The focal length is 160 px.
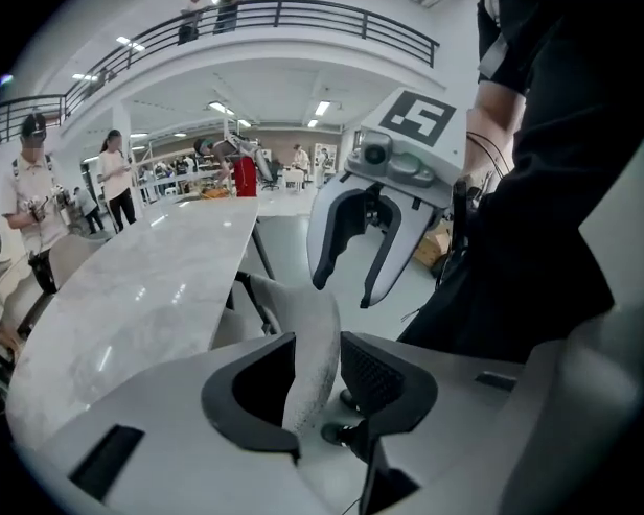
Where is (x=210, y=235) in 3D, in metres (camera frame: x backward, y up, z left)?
(-0.427, 0.068, 0.346)

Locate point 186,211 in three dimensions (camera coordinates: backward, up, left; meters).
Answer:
(-0.594, 0.219, 0.643)

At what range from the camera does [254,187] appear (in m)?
1.830

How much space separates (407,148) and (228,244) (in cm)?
43.9

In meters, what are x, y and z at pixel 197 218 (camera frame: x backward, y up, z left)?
(-0.526, 0.156, 0.503)

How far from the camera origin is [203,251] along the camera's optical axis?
358 millimetres

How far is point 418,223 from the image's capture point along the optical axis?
0.114 meters

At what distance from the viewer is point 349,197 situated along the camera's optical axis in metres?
0.138

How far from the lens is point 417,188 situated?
0.116 metres

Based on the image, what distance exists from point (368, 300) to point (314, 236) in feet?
0.229

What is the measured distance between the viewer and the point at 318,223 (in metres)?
0.139

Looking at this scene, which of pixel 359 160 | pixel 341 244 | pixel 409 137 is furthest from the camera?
pixel 341 244

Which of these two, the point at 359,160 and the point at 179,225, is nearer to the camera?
the point at 359,160

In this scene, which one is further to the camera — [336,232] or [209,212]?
[209,212]

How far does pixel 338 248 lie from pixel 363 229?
0.063 metres

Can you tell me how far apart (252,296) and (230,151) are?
183.5 centimetres

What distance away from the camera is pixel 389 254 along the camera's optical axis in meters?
0.114

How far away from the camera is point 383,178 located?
126 mm

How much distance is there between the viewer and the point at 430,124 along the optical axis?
3.47 inches

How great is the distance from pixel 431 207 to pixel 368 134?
0.262 ft

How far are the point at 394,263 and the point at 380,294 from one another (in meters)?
0.025

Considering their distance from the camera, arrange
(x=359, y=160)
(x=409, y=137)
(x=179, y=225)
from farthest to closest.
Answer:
(x=179, y=225)
(x=359, y=160)
(x=409, y=137)

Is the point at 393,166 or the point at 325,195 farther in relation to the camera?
the point at 325,195
